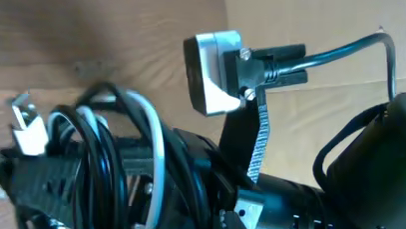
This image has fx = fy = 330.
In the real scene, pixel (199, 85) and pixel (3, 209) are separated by 10.5 in, point to point.
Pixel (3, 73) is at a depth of 12.8 in.
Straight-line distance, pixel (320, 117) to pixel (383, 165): 27.2 in.
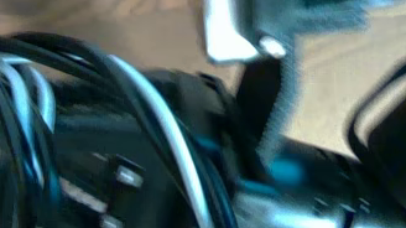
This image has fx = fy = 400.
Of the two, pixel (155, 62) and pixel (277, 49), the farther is pixel (155, 62).
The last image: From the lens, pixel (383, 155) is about 6.3 in away.
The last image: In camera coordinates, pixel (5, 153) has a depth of 5.4 in.
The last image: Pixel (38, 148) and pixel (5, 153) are 0.5 in apart.
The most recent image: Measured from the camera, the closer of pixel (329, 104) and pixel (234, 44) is pixel (234, 44).
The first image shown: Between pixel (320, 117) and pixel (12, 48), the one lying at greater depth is pixel (320, 117).
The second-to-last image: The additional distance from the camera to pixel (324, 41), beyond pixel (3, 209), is 17.9 in.
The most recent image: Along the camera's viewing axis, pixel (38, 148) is 5.2 in out.
